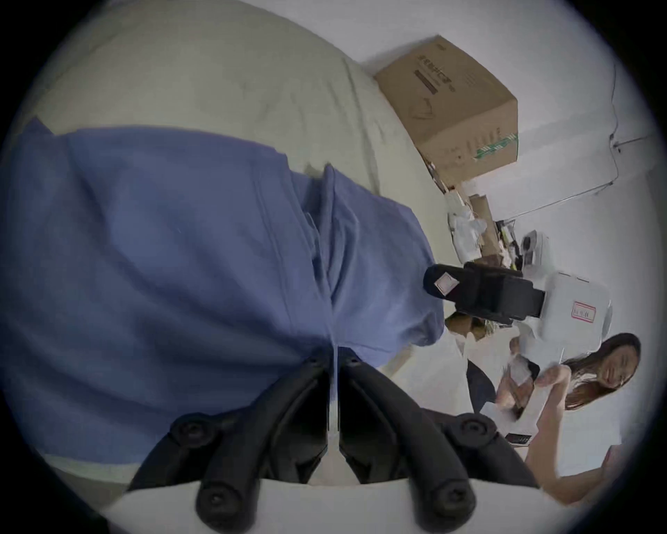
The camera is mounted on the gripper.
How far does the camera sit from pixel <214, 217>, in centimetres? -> The depth is 9.5 cm.
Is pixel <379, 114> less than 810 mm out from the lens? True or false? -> True.
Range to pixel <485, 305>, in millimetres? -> Approximately 136 mm.
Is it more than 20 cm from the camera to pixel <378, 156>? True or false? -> True.
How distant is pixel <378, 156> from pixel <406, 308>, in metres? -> That's roughly 0.249 m.
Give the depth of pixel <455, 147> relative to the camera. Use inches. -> 25.0 in or so.
